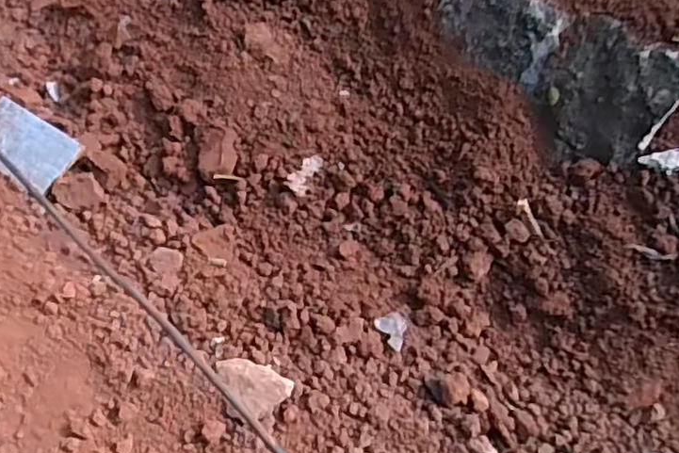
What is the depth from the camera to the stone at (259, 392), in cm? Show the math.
Opposite edges: (216, 362), (272, 415)
Actual span across the line of sight: about 9.0 cm
Span in pixels = sqrt((272 - 216)^2 + (415 - 362)^2) = 77 px
Focal length: about 610 px
Depth = focal length * actual span / span in pixels = 610 * 9.0 / 77 = 71.3 cm
